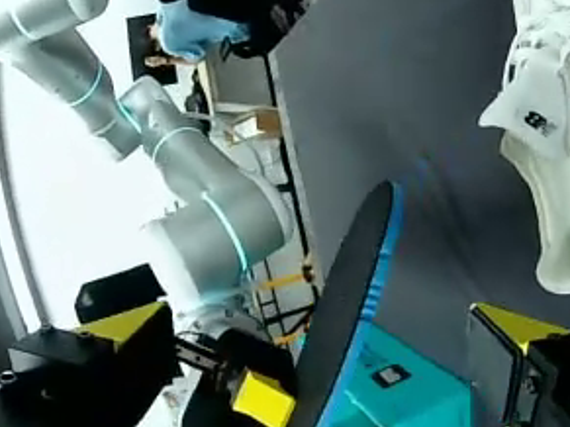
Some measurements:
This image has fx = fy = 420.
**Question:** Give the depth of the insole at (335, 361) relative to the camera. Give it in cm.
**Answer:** 16.6 centimeters

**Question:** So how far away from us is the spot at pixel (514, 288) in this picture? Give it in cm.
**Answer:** 43.2 centimeters

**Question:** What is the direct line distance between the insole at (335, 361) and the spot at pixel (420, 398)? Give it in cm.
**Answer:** 50.7 centimeters

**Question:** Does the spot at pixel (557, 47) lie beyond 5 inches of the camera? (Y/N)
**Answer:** Y

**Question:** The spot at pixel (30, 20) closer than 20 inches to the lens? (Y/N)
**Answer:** Y

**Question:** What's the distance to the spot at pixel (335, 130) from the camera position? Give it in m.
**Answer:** 0.807 meters

